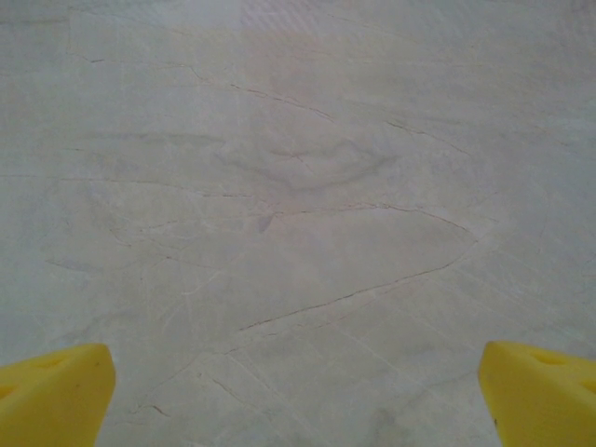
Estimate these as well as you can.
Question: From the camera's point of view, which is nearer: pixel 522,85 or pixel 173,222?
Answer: Pixel 173,222.

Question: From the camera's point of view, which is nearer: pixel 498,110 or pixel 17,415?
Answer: Pixel 17,415.

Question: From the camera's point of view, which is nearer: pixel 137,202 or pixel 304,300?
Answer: Pixel 304,300.

